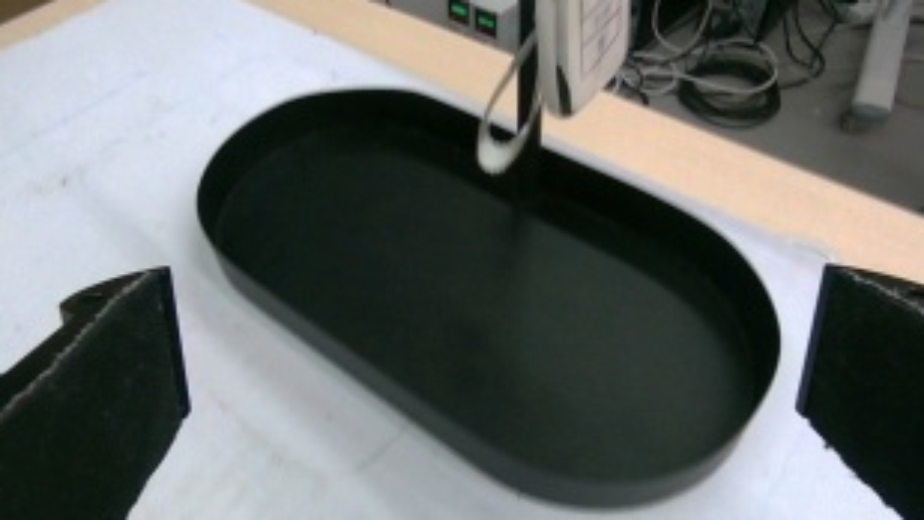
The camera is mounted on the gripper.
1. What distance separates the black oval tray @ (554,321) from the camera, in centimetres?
30 centimetres
